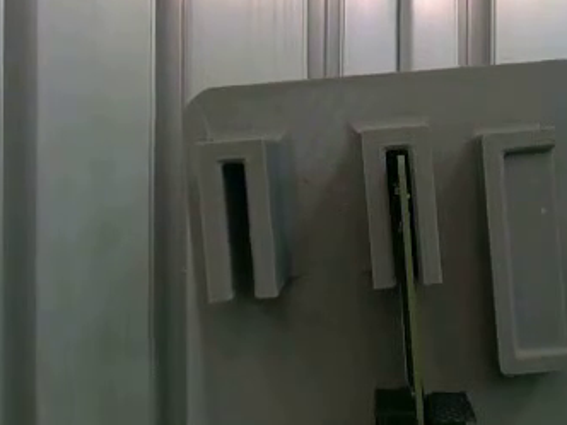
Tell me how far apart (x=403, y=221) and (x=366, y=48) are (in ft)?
0.16

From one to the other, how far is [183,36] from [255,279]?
0.07 meters

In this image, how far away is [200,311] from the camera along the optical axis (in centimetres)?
17.8

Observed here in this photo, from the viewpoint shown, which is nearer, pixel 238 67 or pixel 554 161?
pixel 554 161

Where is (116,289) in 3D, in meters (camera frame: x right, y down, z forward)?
(-0.043, 0.020, 0.186)

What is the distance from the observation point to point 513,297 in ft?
0.52

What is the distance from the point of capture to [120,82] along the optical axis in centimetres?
18.2

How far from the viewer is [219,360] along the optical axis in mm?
177

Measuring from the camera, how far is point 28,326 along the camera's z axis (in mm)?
190

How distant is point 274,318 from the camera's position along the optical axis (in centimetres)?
17.3

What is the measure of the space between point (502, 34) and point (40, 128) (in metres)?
0.12

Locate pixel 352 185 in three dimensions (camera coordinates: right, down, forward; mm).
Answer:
(17, -7, 167)

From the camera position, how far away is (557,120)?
162 mm

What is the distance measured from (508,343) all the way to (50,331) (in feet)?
0.39

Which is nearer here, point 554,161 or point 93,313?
point 554,161

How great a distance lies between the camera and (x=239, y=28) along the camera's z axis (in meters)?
0.18

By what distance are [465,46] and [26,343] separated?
5.49 inches

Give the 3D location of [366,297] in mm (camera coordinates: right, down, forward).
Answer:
(21, 21, 169)

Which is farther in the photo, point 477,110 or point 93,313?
point 93,313

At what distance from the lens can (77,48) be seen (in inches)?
7.18

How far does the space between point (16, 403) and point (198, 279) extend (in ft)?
0.20
